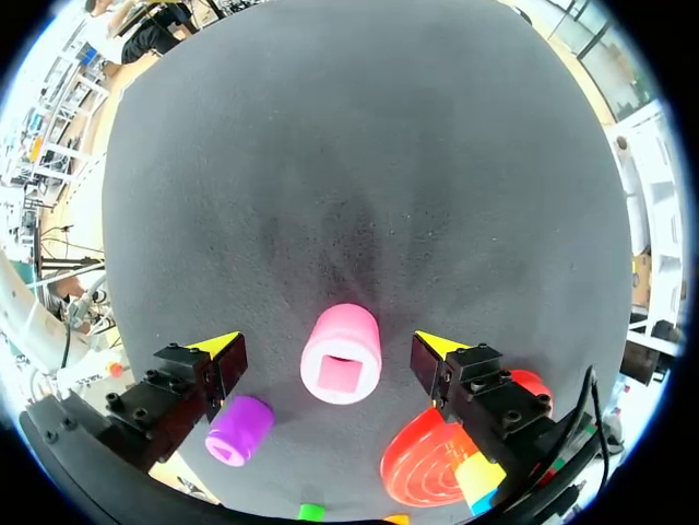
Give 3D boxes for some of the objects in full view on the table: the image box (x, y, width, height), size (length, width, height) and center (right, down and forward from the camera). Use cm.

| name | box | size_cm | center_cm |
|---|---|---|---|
| pink cylinder | [300, 304, 82, 101] | [3.7, 3.2, 5.1] | [-0.2, 4.2, 11.2] |

